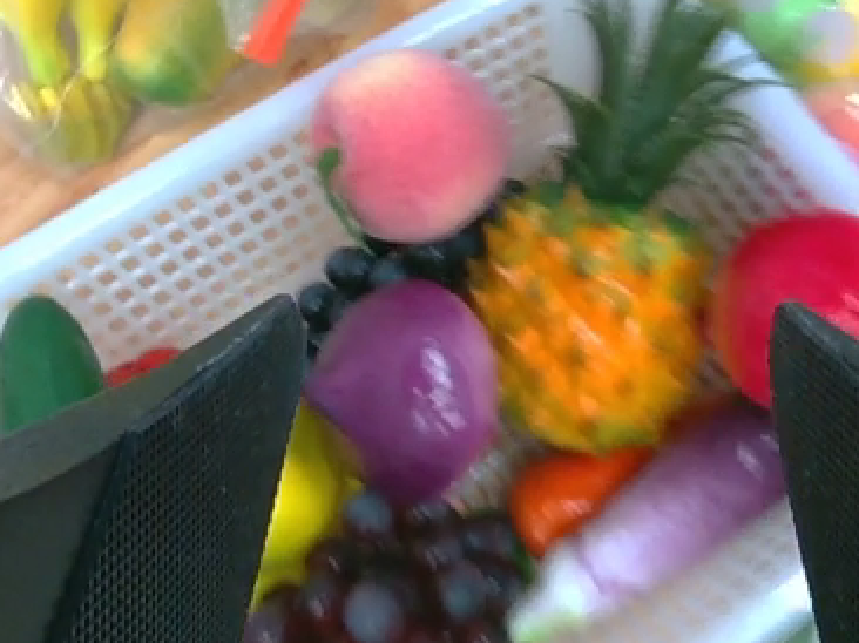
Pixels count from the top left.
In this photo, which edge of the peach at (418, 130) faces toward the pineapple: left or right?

right

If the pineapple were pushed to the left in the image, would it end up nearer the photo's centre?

yes

